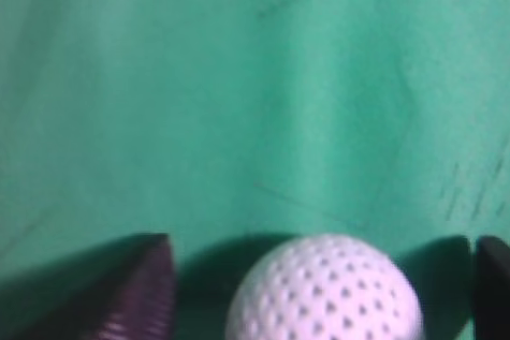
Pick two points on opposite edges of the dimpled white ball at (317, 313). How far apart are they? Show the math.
Actual size ≈ 3.9 cm
Opposite edges: (228, 313), (422, 313)
Size in pixels = 422 - 228 = 194 px
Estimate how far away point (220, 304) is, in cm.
13.2
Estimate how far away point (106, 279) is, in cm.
9.2
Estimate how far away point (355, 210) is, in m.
0.13
